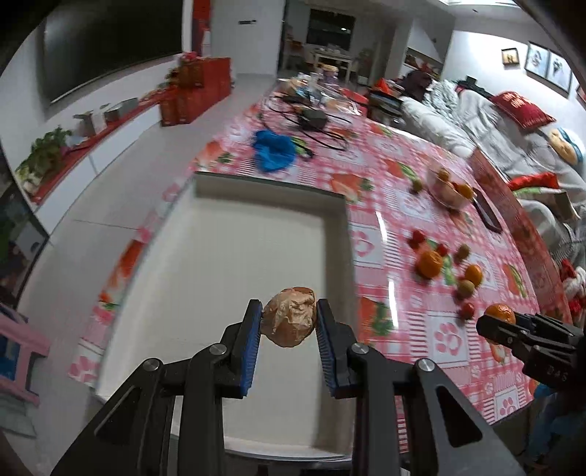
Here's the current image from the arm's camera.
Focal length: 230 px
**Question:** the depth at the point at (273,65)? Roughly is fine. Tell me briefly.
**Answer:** Roughly 327 cm from the viewpoint.

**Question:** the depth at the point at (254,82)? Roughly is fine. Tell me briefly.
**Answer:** Roughly 301 cm from the viewpoint.

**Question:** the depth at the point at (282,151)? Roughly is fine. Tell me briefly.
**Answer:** Roughly 38 cm from the viewpoint.

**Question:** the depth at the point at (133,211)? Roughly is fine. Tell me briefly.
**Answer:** Roughly 98 cm from the viewpoint.

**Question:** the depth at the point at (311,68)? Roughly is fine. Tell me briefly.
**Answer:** Roughly 394 cm from the viewpoint.

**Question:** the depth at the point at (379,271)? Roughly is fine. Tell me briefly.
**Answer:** Roughly 25 cm from the viewpoint.

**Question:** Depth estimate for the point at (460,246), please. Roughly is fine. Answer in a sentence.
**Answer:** I'd estimate 28 cm.

